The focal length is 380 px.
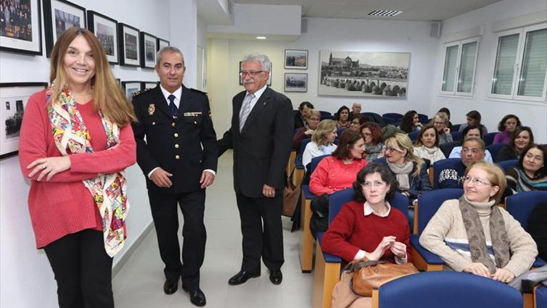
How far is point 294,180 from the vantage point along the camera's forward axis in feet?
13.1

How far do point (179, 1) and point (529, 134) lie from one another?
13.8 ft

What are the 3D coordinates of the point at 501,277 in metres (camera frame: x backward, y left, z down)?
(-2.01, -1.20, 0.65)

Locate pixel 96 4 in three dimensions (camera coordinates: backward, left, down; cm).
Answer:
(-256, 119, -100)

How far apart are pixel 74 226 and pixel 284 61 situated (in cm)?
794

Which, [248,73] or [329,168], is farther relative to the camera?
[329,168]

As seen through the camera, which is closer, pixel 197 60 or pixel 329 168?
pixel 329 168

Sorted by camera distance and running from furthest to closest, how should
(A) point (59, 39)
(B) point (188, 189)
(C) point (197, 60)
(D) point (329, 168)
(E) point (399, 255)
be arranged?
(C) point (197, 60)
(D) point (329, 168)
(B) point (188, 189)
(E) point (399, 255)
(A) point (59, 39)

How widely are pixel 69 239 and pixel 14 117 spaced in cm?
60

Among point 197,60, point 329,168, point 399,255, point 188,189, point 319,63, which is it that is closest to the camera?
point 399,255

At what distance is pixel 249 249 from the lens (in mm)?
2895

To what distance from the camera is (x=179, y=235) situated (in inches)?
148

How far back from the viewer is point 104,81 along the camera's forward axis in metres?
1.66

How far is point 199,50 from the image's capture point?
6355 millimetres

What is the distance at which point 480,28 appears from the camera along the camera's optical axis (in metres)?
7.08

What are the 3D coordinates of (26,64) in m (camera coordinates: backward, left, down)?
(-1.82, 1.17, -0.43)

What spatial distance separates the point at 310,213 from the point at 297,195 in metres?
0.79

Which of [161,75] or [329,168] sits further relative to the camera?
[329,168]

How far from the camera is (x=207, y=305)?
2600 millimetres

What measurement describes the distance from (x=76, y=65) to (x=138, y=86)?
188 cm

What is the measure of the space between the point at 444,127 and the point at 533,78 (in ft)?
5.38

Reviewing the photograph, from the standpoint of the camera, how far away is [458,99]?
7906 mm

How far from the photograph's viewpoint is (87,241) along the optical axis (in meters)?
1.66
